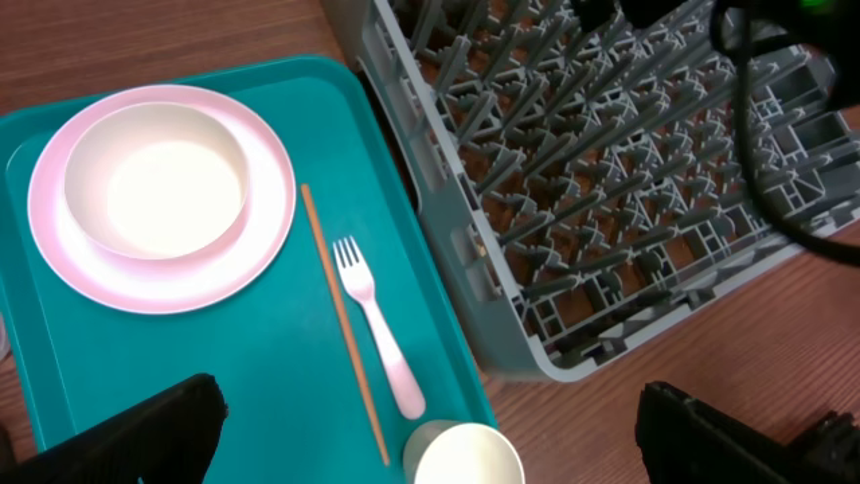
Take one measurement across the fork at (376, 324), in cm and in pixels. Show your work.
Real size ~ 16.1 cm
Edge pixels: (340, 240), (416, 417)
Apparent size = sqrt((416 - 340)**2 + (417 - 240)**2) = 193 px
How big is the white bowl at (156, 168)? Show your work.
Real size ~ 11.7 cm
Edge pixels: (156, 102), (156, 258)
Apparent size = 258 - 102 = 156 px
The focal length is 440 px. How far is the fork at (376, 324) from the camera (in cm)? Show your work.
Distance from the camera = focal length * real size / apparent size = 440 * 16.1 / 193 = 36.7 cm
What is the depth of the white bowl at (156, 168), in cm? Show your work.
Distance from the camera = focal length * real size / apparent size = 440 * 11.7 / 156 = 33.0 cm
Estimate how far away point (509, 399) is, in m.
0.391
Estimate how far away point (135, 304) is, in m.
0.316
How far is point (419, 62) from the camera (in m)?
0.426
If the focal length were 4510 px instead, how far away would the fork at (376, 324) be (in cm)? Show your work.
Distance from the camera = focal length * real size / apparent size = 4510 * 16.1 / 193 = 376.2 cm
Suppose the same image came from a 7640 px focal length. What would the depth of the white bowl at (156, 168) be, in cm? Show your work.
Distance from the camera = focal length * real size / apparent size = 7640 * 11.7 / 156 = 573.0 cm
